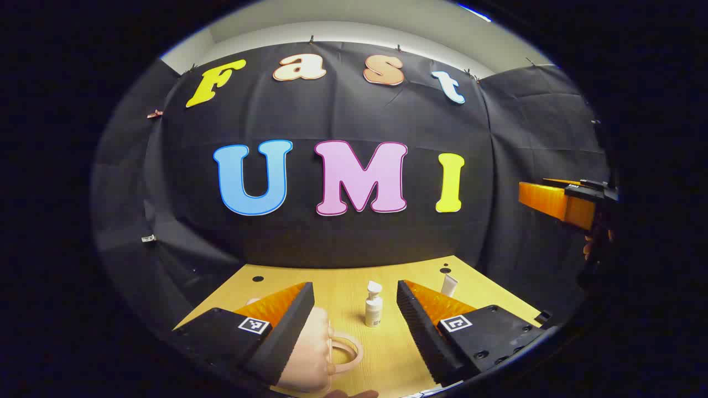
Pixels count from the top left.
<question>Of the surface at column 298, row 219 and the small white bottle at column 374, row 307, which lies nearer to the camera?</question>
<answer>It's the small white bottle at column 374, row 307.</answer>
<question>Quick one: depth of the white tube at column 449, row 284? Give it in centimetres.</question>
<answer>Maybe 40.2 cm.</answer>
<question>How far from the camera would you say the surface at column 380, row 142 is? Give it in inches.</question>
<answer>About 26.5 in.</answer>
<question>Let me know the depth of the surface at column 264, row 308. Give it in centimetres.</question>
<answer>Looks like 8.6 cm.</answer>
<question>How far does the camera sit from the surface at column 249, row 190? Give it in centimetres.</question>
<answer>60.5 cm.</answer>
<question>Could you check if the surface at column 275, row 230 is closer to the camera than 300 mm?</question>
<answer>no</answer>
